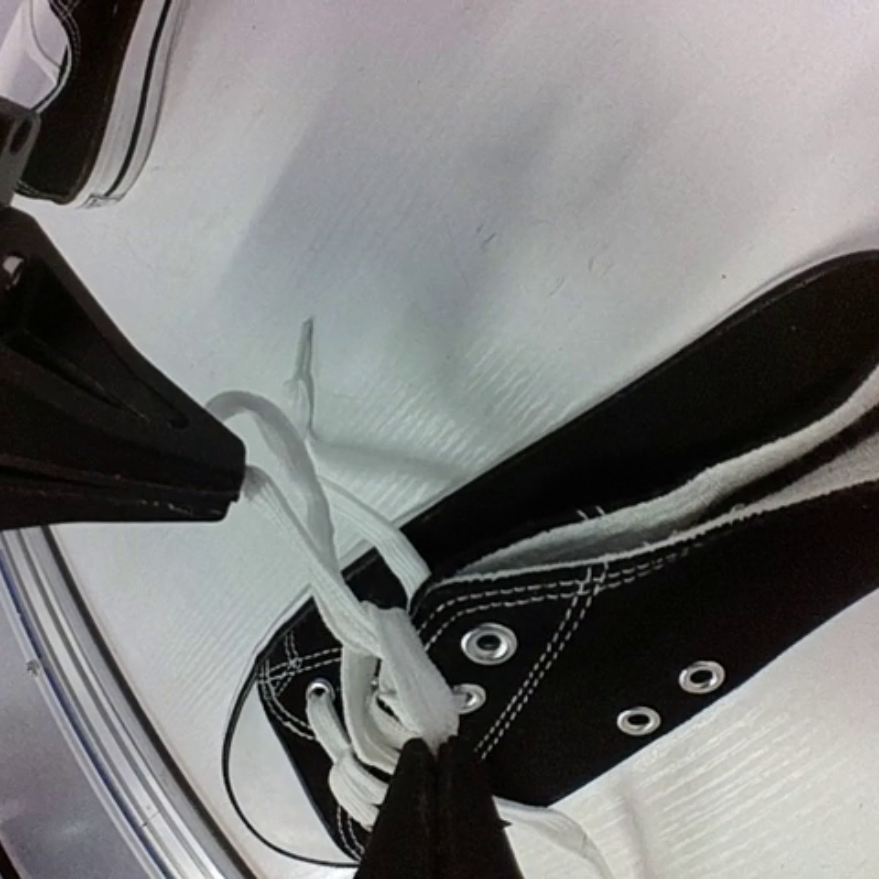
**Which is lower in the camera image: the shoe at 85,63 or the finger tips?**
the finger tips

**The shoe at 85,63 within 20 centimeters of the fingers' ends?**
no

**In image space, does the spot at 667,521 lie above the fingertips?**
yes

